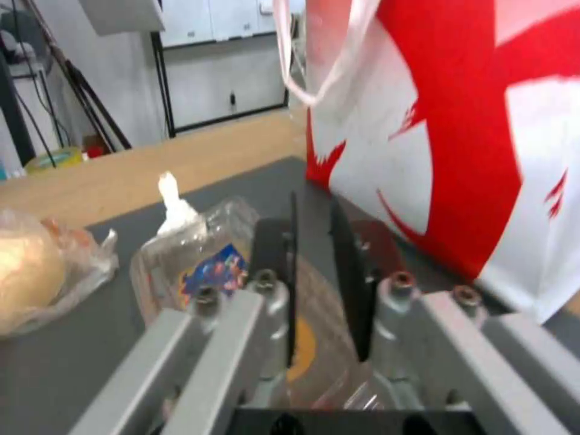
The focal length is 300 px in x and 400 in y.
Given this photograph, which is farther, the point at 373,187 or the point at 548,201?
the point at 373,187

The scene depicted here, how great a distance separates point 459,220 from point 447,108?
65 millimetres

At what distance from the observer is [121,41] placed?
231.0 centimetres

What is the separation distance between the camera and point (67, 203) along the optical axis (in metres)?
0.399

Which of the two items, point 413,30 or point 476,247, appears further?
point 476,247

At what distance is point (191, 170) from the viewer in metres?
0.465

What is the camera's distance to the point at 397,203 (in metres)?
0.262

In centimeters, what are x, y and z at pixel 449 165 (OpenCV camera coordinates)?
(10.7, -2.6, 19.5)

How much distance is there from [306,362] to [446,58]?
162 millimetres

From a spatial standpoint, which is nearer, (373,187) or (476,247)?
(476,247)

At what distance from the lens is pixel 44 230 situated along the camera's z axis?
251 millimetres

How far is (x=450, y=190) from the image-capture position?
204 millimetres

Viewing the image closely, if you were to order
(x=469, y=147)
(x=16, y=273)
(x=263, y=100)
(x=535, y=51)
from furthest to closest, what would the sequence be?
(x=263, y=100) > (x=16, y=273) > (x=469, y=147) > (x=535, y=51)

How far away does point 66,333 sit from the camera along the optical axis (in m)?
0.223

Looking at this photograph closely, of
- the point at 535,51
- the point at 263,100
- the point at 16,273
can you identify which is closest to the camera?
the point at 535,51

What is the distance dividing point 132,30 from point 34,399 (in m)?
1.664

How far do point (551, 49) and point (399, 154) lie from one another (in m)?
0.101

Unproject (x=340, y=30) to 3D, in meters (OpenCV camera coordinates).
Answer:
(0.040, -0.111, 0.230)

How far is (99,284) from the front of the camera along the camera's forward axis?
26.0 centimetres

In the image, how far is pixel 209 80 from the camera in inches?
112.07

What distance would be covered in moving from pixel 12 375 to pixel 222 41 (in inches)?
110.82

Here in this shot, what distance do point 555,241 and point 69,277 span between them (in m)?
0.361

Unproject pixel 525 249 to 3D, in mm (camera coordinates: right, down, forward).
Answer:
(146, 15, 179)
